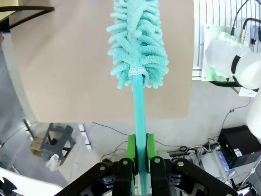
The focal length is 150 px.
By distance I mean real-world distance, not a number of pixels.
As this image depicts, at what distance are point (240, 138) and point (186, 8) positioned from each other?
6.004 feet

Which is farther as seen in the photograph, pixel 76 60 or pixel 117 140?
pixel 117 140

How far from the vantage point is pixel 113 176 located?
9.8cm

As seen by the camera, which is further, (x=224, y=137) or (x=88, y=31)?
(x=224, y=137)

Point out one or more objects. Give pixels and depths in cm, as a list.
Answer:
- duster (137, 37): 12.5 cm

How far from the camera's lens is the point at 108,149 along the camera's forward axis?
6.163 ft

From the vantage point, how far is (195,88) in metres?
1.405

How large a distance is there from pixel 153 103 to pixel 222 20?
43.4 cm

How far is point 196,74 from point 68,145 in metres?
1.735

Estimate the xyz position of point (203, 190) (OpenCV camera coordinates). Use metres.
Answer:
(0.045, 0.057, 0.075)

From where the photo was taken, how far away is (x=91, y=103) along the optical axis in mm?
486

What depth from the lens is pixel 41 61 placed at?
411mm

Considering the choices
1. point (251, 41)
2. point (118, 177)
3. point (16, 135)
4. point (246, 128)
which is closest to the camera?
point (118, 177)

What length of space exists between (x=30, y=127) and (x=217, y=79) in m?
2.291

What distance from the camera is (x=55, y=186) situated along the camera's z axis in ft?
2.872

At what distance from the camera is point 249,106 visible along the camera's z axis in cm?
150.8

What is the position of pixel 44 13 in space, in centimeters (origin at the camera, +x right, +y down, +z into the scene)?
(-26.1, -25.9, 33.4)

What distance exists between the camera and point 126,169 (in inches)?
3.76
